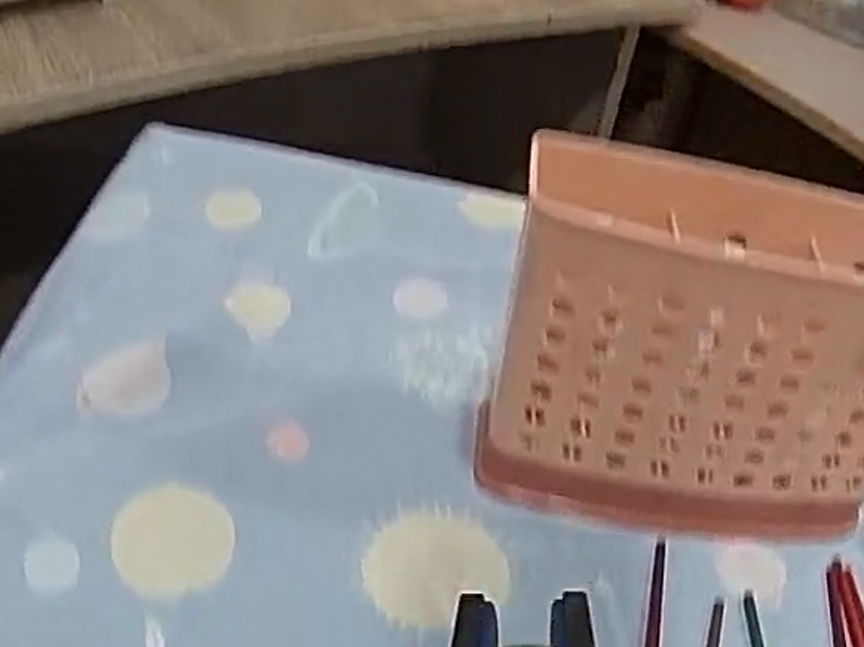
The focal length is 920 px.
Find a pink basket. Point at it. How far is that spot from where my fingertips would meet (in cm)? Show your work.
Where the fingertips would meet: pixel (521, 621), depth ≈ 13.1 cm
Pink basket: pixel (723, 346), depth ≈ 34.3 cm
Ahead = object depth − fingertip depth = 34.3 − 13.1 = 21.2 cm
Right of the fingertips ≈ 7.6 cm
Down from the fingertips ≈ -4.9 cm
Distance = √(ahead² + right² + down²) = √(21.2² + 7.6² + (-4.9)²) = 23.0 cm
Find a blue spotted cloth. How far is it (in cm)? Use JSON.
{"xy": [204, 520], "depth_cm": 36.2}
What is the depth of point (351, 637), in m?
0.339
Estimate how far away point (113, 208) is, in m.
0.494
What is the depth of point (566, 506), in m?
0.406
